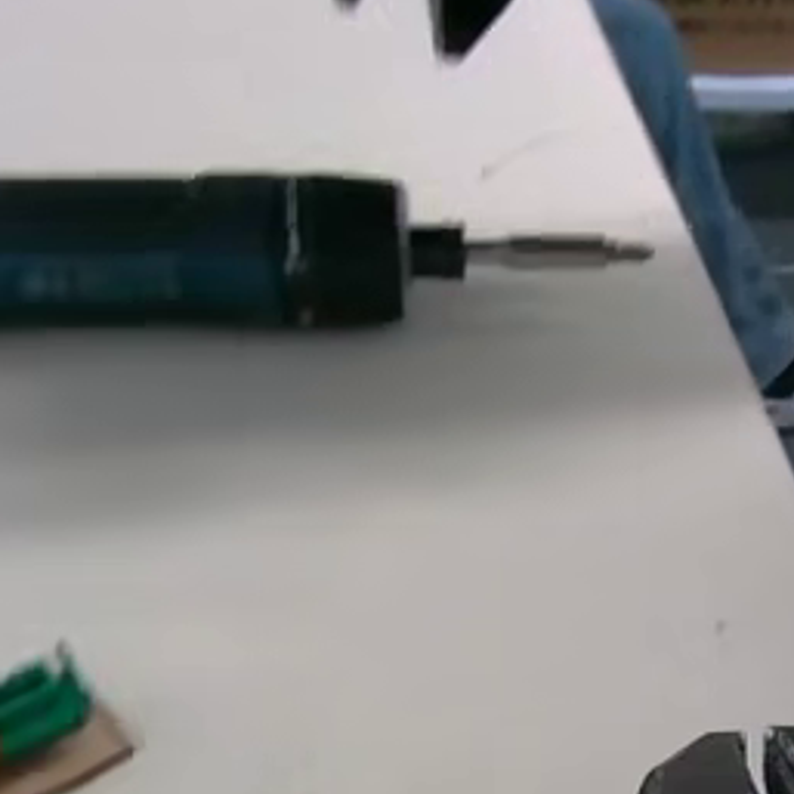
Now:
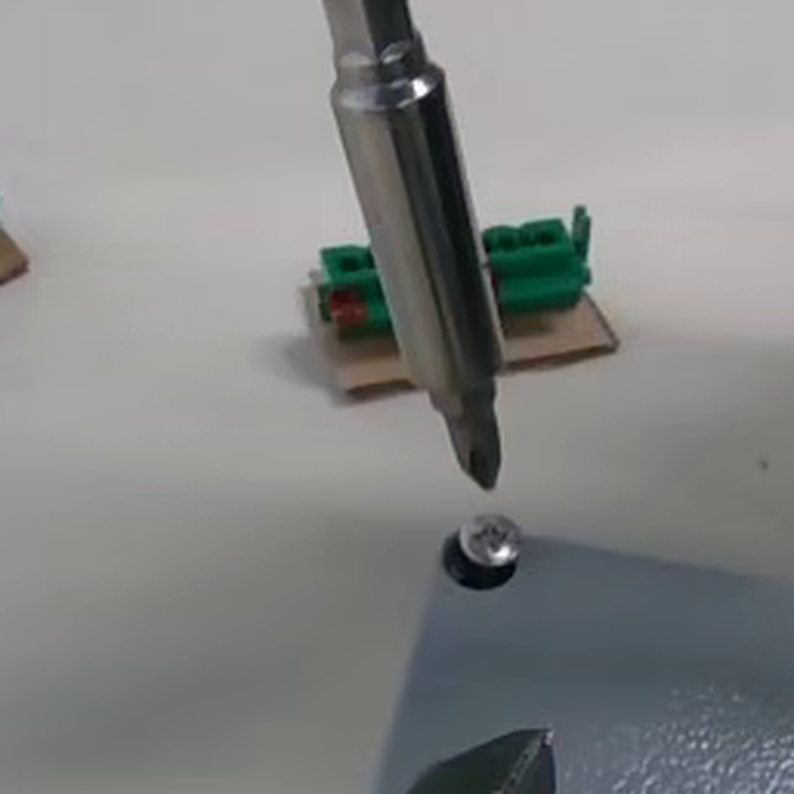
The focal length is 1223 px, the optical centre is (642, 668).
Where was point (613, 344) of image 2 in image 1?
[129, 748]
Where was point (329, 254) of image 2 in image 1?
out of view
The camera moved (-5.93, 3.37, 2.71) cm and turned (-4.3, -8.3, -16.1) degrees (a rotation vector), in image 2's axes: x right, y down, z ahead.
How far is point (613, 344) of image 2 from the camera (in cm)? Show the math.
Match in image 1: (129, 748)
Lens distortion: small
Without the rotation = (129, 748) rotated by (4.3, 8.3, 16.1) degrees = (334, 541)
Shift in x = 334 - 613 = -279 px
Pixels from centre = 334 - 642 = -308 px
Depth = (focal length · move right - pixels from centre · move ahead) / shift = (1223 · (-5.93) - (-308) · 2.71) / (-279) = (-7252.39 - (-834.68)) / (-279) = -6417.71 / (-279) = 23.0 cm
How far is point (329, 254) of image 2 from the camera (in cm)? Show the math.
Match in image 1: out of view, so can't triangulate
Depth ≈ 20.7 cm
